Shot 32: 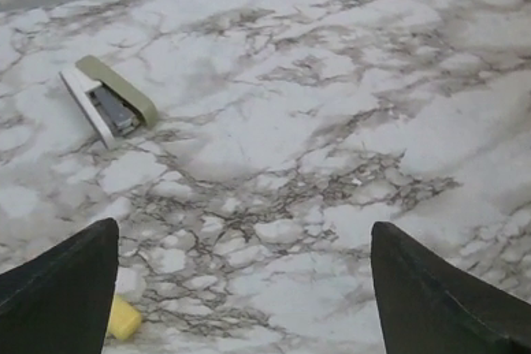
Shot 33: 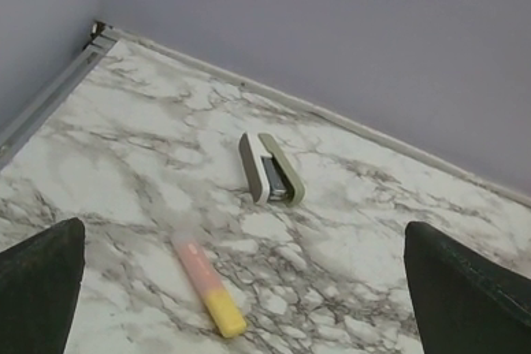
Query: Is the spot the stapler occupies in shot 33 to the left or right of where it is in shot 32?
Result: Right.
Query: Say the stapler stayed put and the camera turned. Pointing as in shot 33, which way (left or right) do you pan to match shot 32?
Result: Right.
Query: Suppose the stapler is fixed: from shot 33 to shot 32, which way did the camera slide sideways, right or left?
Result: Right.
